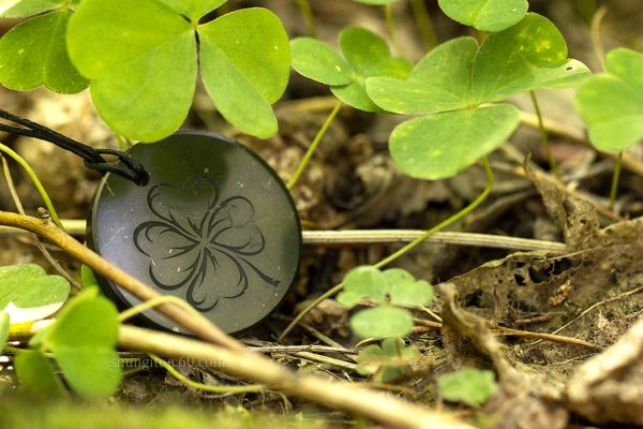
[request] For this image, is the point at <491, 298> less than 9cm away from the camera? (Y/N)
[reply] N.
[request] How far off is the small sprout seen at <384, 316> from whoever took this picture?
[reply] 13.1cm.
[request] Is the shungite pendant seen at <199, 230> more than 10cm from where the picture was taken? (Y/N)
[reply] Y.
